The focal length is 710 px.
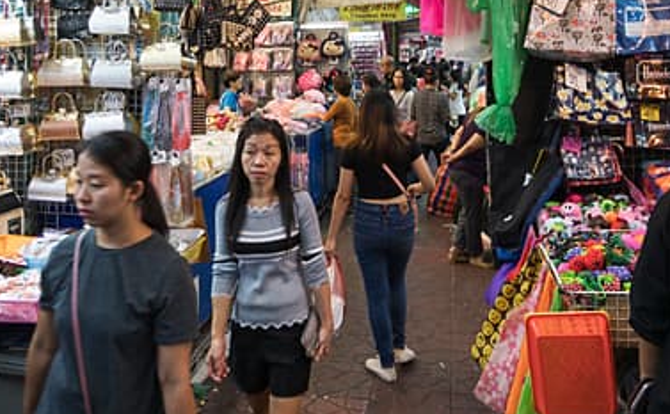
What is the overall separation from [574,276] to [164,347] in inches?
71.8

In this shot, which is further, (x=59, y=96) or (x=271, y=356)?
(x=59, y=96)

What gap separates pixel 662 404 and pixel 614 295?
82cm

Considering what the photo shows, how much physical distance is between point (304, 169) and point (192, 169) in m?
2.92

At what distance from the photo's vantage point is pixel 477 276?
23.3ft

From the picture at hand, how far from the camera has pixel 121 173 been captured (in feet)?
7.12

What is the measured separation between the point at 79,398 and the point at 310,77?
9160 millimetres

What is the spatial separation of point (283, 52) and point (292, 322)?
7.91 meters

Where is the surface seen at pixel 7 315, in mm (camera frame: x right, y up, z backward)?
(-1515, -482, -3403)

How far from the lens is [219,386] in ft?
15.5

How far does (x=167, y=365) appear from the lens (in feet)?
7.26

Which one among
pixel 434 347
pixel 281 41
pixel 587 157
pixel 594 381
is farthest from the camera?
pixel 281 41

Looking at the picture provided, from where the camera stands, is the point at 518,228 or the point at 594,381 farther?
the point at 518,228

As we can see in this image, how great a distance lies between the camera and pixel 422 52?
20.0 metres

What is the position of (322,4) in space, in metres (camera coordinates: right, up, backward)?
(-0.25, 4.14, -14.01)

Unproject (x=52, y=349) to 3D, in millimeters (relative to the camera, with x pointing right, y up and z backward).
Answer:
(-886, -432, -2318)

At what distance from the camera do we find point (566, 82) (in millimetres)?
4078

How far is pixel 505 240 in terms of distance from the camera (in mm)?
4860

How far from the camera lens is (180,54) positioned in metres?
4.45

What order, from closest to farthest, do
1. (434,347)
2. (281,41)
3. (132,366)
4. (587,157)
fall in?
(132,366) < (587,157) < (434,347) < (281,41)

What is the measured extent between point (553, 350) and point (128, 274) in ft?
5.39

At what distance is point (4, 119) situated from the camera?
4495mm

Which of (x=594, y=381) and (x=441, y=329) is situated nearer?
(x=594, y=381)
